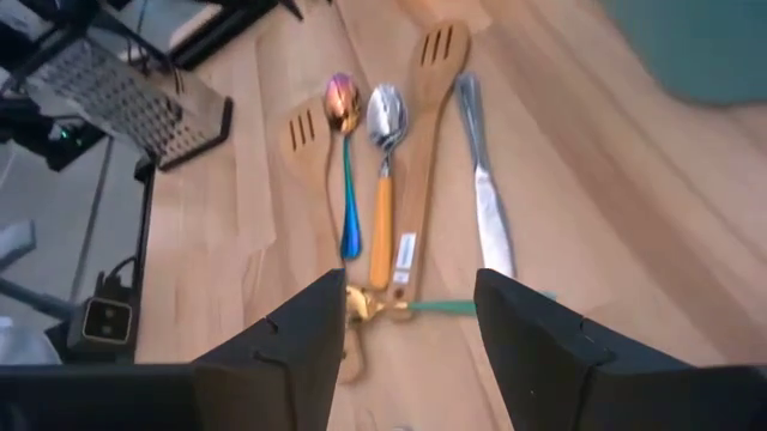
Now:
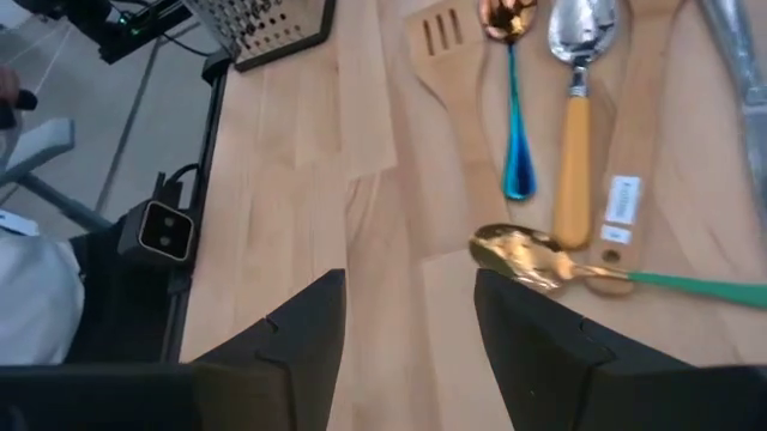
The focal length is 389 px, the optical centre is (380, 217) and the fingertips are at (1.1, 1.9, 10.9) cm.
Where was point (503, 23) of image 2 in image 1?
[341, 119]
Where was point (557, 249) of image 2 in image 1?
[366, 294]
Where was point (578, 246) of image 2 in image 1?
[383, 288]
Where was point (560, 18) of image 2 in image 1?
[371, 115]
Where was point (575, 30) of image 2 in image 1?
[382, 124]
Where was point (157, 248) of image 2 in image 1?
[101, 336]
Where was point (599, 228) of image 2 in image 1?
[393, 273]
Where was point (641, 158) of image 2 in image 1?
[417, 219]
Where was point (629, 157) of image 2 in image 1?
[410, 219]
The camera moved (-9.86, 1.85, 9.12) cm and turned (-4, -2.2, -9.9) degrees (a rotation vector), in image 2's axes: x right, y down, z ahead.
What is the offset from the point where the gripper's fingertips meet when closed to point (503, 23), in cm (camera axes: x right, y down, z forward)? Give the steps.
Match in image 1: (341, 119)
Lens distortion: small
With the camera's turn undone = (341, 119) rotated by (4, 2.2, 9.9) degrees = (375, 86)
Parallax in x = 375 - 503 = -128 px
Pixels from centre = 375 - 380 = -5 px
Depth = (focal length * move right - pixels from centre * move ahead) / parallax = (389 * (-9.86) - (-5) * 9.12) / (-128) = (-3835.54 - (-45.6)) / (-128) = -3789.94 / (-128) = 29.6 cm
Right of the camera: about 9.5 cm
Down from the camera: about -14.9 cm
Offset = (right, down, depth) - fingertips = (9.5, -14.9, 29.6) - (1.1, 1.9, 10.9) = (8.4, -16.8, 18.7) cm
Between the fingers? no
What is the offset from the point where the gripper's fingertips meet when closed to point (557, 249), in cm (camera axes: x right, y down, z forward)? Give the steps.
Match in image 1: (366, 294)
Lens distortion: small
With the camera's turn undone = (366, 294) rotated by (4, 2.2, 9.9) degrees = (370, 264)
Parallax in x = 370 - 557 = -187 px
Pixels from centre = 370 - 380 = -10 px
Depth = (focal length * move right - pixels from centre * move ahead) / parallax = (389 * (-9.86) - (-10) * 9.12) / (-187) = (-3835.54 - (-91.2)) / (-187) = -3744.34 / (-187) = 20.0 cm
Right of the camera = (x - centre x) * depth / focal length = (557 - 380) * 20.0 / 389 = 9.1 cm
Down from the camera = (y - centre y) * depth / focal length = (249 - 217) * 20.0 / 389 = 1.6 cm
Offset = (right, down, depth) - fingertips = (9.1, 1.6, 20.0) - (1.1, 1.9, 10.9) = (8.0, -0.3, 9.1) cm
Between the fingers? no
